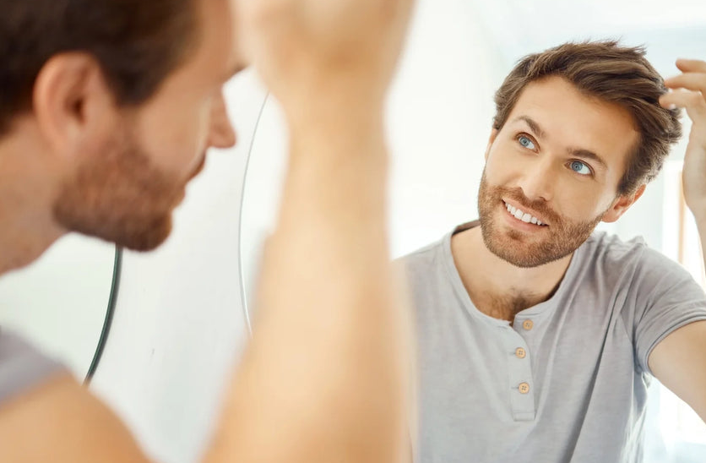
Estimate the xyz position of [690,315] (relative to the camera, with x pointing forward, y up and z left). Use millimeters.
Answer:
(459, -56, -227)

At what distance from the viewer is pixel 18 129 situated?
1.36ft

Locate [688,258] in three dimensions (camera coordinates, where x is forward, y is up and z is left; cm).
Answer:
(47, -2, -23)

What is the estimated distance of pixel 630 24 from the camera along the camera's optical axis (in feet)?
1.63

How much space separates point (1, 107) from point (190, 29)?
0.38 feet

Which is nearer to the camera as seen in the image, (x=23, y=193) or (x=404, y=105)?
(x=23, y=193)

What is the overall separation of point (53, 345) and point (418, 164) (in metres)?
0.37

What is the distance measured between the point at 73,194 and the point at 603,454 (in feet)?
1.27

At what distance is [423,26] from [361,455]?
37 cm

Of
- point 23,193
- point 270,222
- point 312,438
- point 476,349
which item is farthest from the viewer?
point 270,222

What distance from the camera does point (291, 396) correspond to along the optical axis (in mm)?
282

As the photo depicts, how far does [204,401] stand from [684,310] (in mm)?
419

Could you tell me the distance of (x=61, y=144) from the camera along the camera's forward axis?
41cm

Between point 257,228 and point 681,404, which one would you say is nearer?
point 681,404

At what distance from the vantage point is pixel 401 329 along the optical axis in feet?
1.01

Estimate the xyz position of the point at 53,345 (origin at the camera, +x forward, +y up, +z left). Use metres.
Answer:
(0.64, -0.10, 0.27)

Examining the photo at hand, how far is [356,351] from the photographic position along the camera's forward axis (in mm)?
286

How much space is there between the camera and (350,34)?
31 centimetres

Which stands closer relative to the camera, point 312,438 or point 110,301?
point 312,438

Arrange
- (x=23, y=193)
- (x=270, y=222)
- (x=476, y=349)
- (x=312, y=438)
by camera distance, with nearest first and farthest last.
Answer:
(x=312, y=438), (x=23, y=193), (x=476, y=349), (x=270, y=222)

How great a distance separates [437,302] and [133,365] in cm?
31

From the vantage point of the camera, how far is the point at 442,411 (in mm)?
516

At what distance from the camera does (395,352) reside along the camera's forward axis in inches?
11.7
